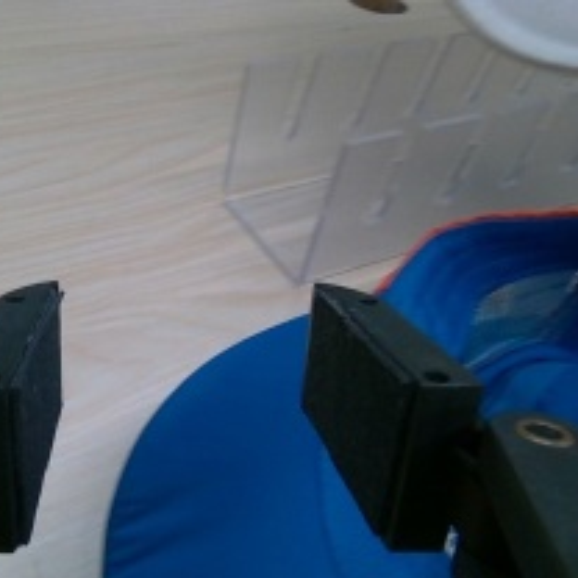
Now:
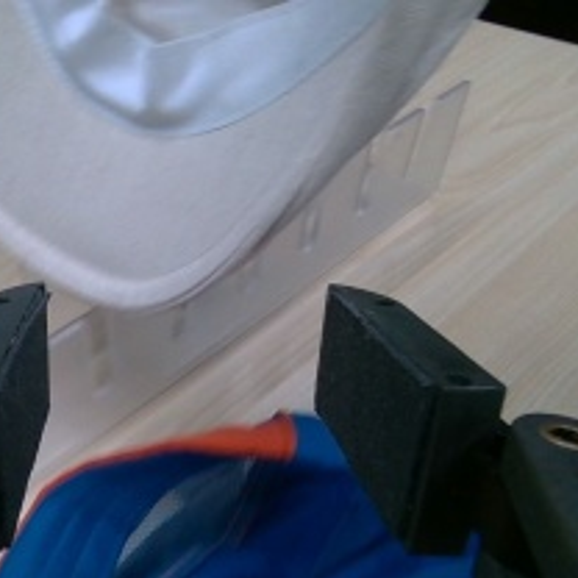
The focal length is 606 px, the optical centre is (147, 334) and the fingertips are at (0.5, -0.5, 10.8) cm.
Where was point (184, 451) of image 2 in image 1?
out of view
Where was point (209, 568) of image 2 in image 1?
[538, 349]
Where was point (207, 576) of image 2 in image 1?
[540, 351]
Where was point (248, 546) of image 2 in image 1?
[567, 344]
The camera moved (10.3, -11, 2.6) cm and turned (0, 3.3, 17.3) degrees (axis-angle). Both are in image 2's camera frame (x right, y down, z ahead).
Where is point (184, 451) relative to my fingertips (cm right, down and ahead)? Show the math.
Same point in image 1: out of view, so can't triangulate
Depth by eye ~ 18.0 cm
Right of the camera = (x - centre x) * depth / focal length = (184 - 147) * 18.0 / 606 = 1.1 cm
Down from the camera = (y - centre y) * depth / focal length = (451 - 334) * 18.0 / 606 = 3.5 cm
Offset = (right, down, depth) - fingertips = (1.1, 3.5, 18.0) - (0.5, -0.5, 10.8) = (0.6, 4.0, 7.2) cm
Between the fingers? no
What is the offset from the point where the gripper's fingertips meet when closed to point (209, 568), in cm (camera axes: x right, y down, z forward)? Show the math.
Same point in image 1: (538, 349)
Lens distortion: small
With the camera's turn undone = (538, 349) rotated by (0, -3.3, -17.3) degrees = (478, 241)
Shift in y = 241 - 568 = -327 px
Pixels from centre = 241 - 334 = -93 px
Depth = (focal length * move down - pixels from centre * move ahead) / shift = (606 * (-11) - (-93) * 2.6) / (-327) = (-6666 - (-241.8)) / (-327) = -6424.2 / (-327) = 19.6 cm
Right of the camera = (x - centre x) * depth / focal length = (209 - 147) * 19.6 / 606 = 2.0 cm
Down from the camera = (y - centre y) * depth / focal length = (568 - 334) * 19.6 / 606 = 7.6 cm
Offset = (right, down, depth) - fingertips = (2.0, 7.6, 19.6) - (0.5, -0.5, 10.8) = (1.5, 8.1, 8.8) cm
Between the fingers? no
